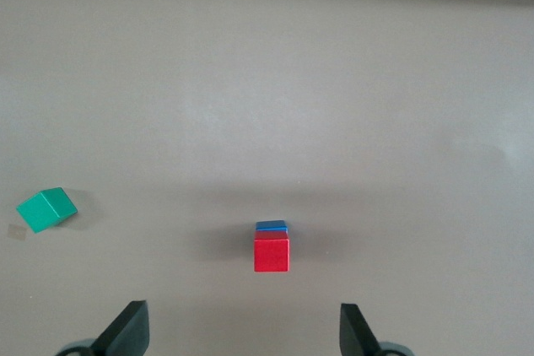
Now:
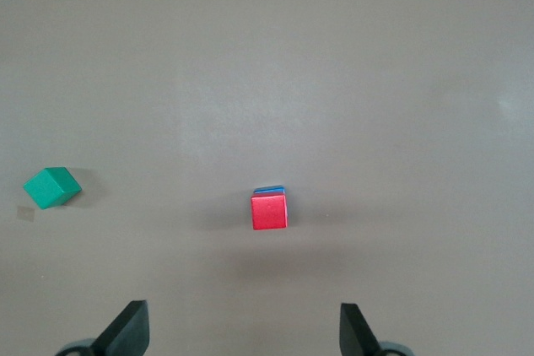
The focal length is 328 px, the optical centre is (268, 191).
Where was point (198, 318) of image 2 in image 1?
[190, 346]
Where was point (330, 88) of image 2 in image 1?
[339, 126]
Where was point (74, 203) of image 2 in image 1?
[69, 225]
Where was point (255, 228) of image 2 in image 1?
[256, 269]
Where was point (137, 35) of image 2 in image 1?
[145, 57]
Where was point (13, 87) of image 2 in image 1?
[10, 101]
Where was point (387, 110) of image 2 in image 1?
[395, 152]
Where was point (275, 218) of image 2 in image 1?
[277, 262]
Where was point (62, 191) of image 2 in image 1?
[58, 216]
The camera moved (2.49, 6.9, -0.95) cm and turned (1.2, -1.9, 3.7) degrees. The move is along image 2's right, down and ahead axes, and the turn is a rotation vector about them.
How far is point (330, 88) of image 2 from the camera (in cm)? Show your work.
Match in image 1: (339, 126)
Lens distortion: small
Corrected for the turn = (339, 126) rotated by (-1.2, 1.9, -3.7) degrees = (346, 128)
Parallax in y = 128 − 88 = 40 px
Pixels from centre = 128 − 191 = -63 px
Depth = (focal length × move down − pixels from centre × move ahead) / parallax = (328 × 6.9 − (-63) × (-0.95)) / 40 = (2263.2 − 59.85) / 40 = 2203.35 / 40 = 55.1 cm
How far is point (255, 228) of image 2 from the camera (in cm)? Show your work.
Match in image 1: (256, 269)
Lens distortion: small
Corrected for the turn = (256, 269) rotated by (-1.2, 1.9, -3.7) degrees = (272, 277)
Parallax in y = 277 − 228 = 49 px
Pixels from centre = 277 − 191 = 86 px
Depth = (focal length × move down − pixels from centre × move ahead) / parallax = (328 × 6.9 − 86 × (-0.95)) / 49 = (2263.2 − (-81.7)) / 49 = 2344.9 / 49 = 47.9 cm
